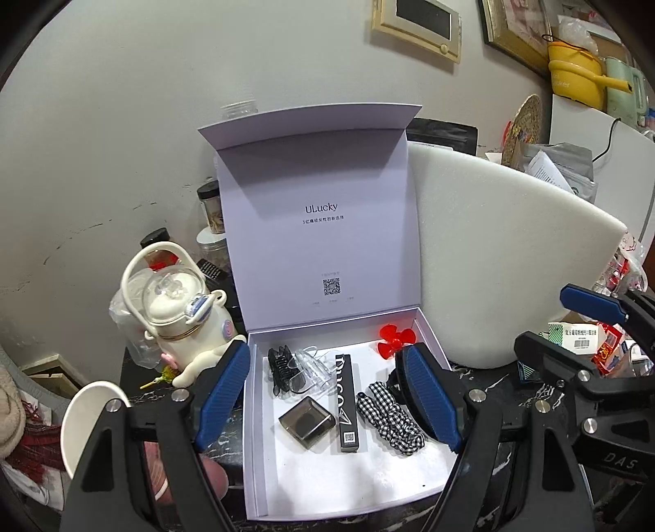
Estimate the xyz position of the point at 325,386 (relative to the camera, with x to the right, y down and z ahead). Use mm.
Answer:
(-1, 136, 291)

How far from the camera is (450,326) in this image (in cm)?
28.0

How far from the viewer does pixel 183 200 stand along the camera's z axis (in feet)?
1.263

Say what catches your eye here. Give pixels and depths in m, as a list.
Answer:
- open box (327, 470): 0.211 m

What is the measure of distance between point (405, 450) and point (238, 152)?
0.369m

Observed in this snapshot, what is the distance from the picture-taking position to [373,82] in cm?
36.8

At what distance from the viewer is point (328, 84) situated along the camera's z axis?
1.147 ft

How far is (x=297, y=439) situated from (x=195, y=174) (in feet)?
1.404

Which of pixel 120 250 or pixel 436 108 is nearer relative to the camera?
pixel 120 250

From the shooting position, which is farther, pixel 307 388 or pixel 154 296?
pixel 307 388

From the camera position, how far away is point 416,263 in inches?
11.53

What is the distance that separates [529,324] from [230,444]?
1.263ft

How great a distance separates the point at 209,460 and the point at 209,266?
0.289m

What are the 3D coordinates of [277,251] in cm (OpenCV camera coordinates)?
(-5.4, -2.9, 27.5)

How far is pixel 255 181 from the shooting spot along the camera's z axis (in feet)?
0.836

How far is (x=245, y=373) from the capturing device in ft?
0.345

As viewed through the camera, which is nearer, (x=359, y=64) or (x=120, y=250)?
(x=359, y=64)

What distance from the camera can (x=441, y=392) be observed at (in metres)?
0.076
